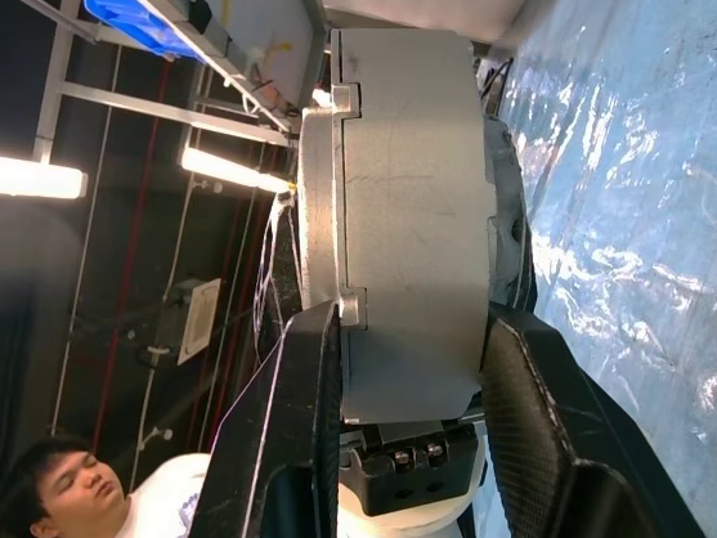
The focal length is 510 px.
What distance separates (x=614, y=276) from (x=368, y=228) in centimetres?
23.8

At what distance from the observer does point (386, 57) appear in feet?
0.315

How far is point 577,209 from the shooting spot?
369 millimetres

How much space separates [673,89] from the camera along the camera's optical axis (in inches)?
10.71

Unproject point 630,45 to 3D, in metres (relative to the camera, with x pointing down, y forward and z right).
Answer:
(-0.156, 0.352, 0.189)

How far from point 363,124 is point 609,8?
1.405 ft

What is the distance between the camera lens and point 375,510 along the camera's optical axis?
0.139m

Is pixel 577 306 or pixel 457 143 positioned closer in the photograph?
pixel 457 143

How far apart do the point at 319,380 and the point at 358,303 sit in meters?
0.020

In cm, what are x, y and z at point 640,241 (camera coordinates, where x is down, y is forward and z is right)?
(-1.4, 26.4, 14.6)

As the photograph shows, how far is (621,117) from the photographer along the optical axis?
33.3 centimetres

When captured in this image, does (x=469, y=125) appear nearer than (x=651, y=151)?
Yes

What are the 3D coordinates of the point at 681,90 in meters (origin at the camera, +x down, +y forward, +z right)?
(-0.093, 0.264, 0.168)

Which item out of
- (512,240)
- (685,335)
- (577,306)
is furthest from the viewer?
(577,306)

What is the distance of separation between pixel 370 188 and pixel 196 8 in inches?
24.48

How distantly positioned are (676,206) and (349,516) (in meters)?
0.204

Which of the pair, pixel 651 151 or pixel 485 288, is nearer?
pixel 485 288

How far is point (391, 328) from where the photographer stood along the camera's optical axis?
0.088 meters

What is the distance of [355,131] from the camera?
90 millimetres

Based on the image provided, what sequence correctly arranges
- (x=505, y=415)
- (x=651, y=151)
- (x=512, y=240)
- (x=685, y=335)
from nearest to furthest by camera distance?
(x=505, y=415), (x=512, y=240), (x=685, y=335), (x=651, y=151)

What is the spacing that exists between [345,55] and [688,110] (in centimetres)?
23.1

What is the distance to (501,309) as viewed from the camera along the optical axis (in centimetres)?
9.0

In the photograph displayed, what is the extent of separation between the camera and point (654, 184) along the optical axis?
265 mm
